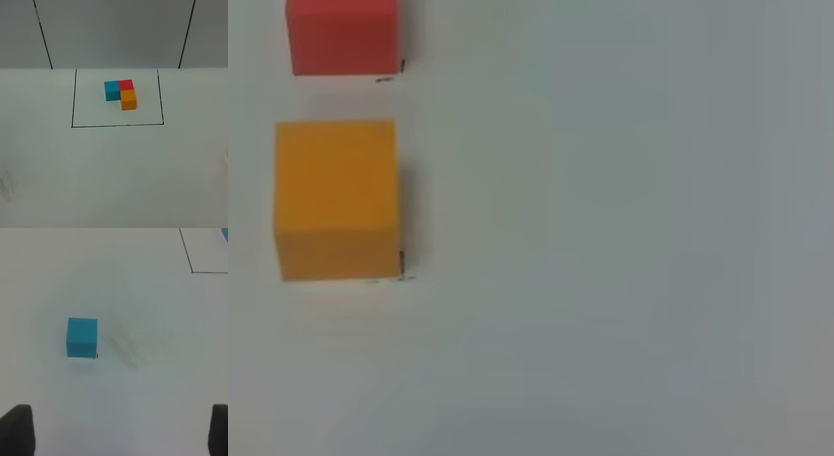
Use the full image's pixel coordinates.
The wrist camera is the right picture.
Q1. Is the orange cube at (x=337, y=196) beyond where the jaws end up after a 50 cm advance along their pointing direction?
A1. Nope

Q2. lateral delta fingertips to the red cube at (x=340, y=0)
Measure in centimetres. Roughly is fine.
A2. Left: 3 cm

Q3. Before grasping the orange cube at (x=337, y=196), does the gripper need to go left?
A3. Yep

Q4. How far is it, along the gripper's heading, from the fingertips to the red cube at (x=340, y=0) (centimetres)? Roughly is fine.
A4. Approximately 30 cm

